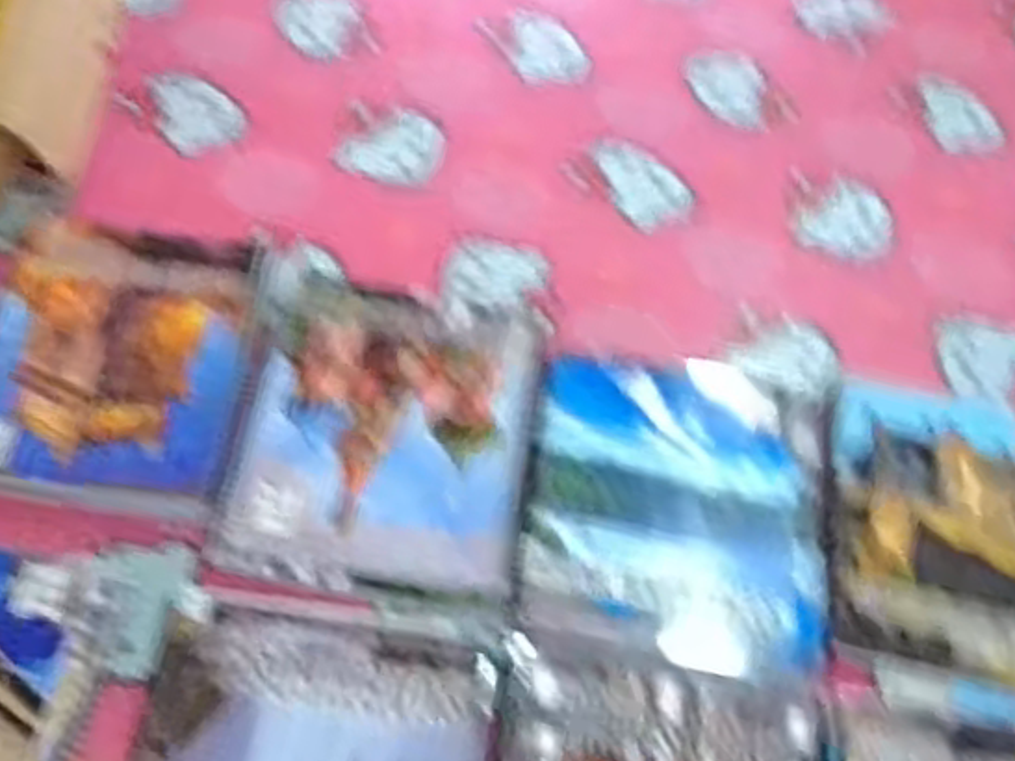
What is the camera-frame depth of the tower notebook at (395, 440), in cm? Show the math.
Edge pixels: (241, 423), (525, 486)
True size parallel to the image plane ≈ 16.5 cm
Size in pixels = √((525 − 241)² + (486 − 423)²) = 291 px
Focal length ≈ 1220 px
Depth = focal length × true size ÷ size in pixels = 1220 × 16.5 ÷ 291 = 69.2 cm
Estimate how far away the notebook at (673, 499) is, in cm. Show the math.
Edge pixels: (692, 361), (692, 671)
True size parallel to the image plane ≈ 17.4 cm
Size in pixels = 671 − 361 = 310 px
Depth = focal length × true size ÷ size in pixels = 1220 × 17.4 ÷ 310 = 68.5 cm
